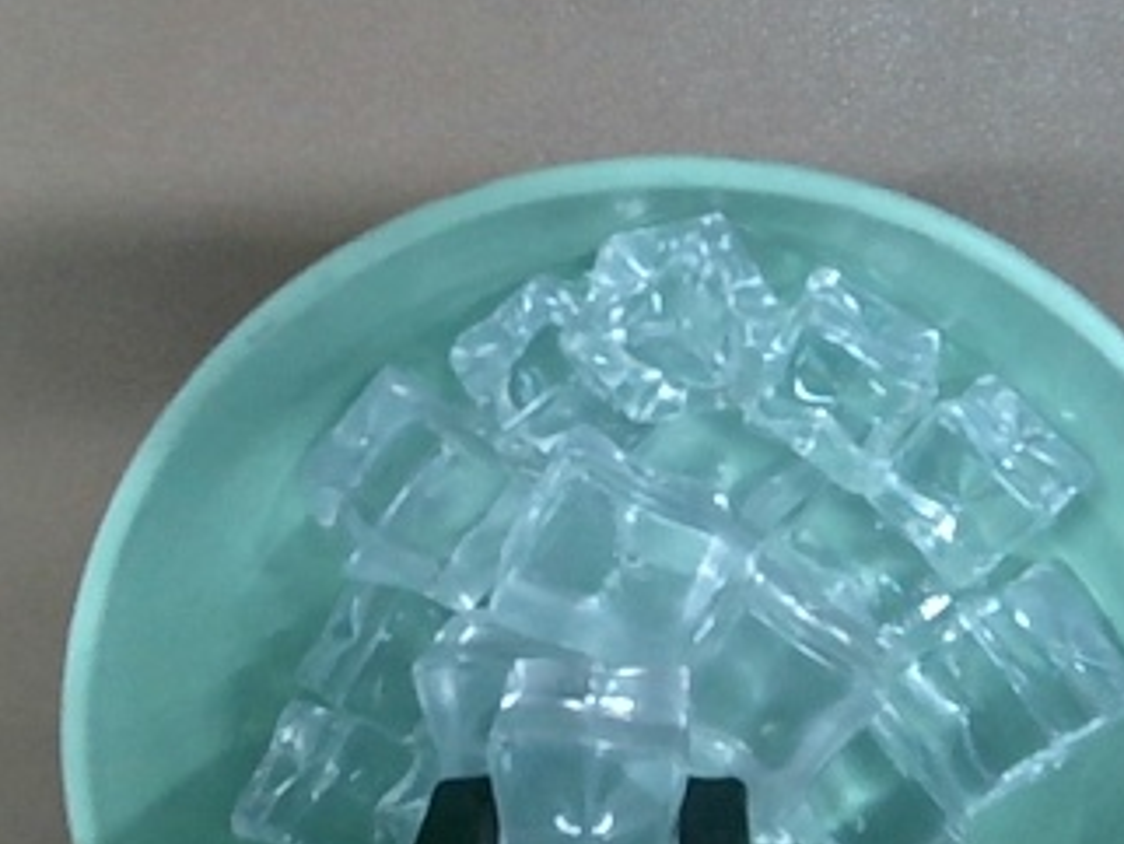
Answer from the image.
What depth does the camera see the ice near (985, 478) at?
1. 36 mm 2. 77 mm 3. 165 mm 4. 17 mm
3
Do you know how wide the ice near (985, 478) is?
23 mm
